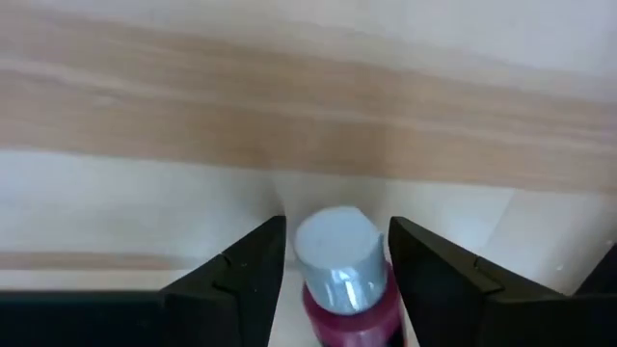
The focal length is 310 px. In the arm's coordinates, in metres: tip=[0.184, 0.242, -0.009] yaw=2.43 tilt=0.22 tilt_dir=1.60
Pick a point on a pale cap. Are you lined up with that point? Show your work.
Pale cap: at (339, 280)
Where the gripper would land: (339, 228)
Error right in the image: about -0.006 m
Error up in the image: about 0.004 m
Image right, in the arm's axes = (cos(yaw), sin(yaw)) = (cos(2.43), sin(2.43)) = (-0.757, 0.653)
Image up, in the arm's axes = (-sin(yaw), cos(yaw)) = (-0.653, -0.757)
Move = error right * image right + error up * image up = -0.006 * (-0.757, 0.653) + 0.004 * (-0.653, -0.757) = (0.002, -0.007) m
Goal = tip + move = (0.184, 0.242) + (0.002, -0.007) = (0.186, 0.235) m
Distance to move = sqrt(0.002^2 + (-0.007)^2) = 0.007 m
Lined up (within 0.02 m)? 0.007 < 0.02, so yes
